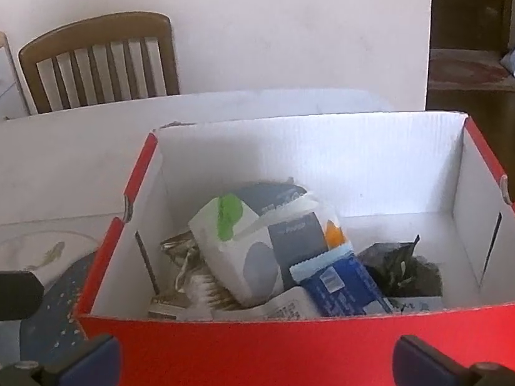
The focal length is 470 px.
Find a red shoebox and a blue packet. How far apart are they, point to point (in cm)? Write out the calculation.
Red shoebox: pixel (399, 175), depth ~ 38.8 cm
Blue packet: pixel (340, 285), depth ~ 29.2 cm
Offset in the image plane ~ 10.8 cm
Depth offset = 38.8 - 29.2 = 9.6 cm
Total distance = sqrt(offset in the image plane**2 + depth offset**2) = sqrt(10.8**2 + 9.6**2) = 14.4 cm
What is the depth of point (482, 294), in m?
0.340
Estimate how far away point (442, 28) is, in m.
2.280
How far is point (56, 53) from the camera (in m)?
1.047
